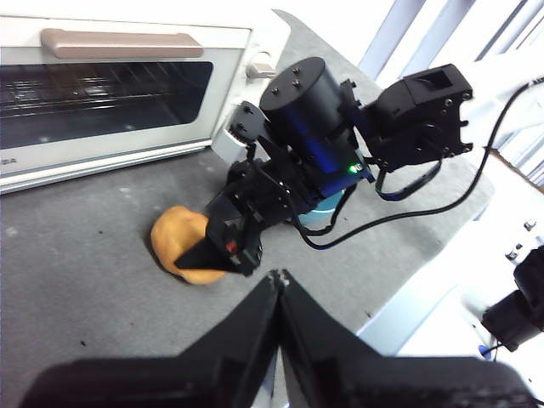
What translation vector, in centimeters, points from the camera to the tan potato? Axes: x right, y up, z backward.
(-10.0, -2.3, -39.5)
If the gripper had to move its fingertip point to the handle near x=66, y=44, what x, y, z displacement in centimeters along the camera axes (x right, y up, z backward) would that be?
(-15.8, 14.9, -16.5)
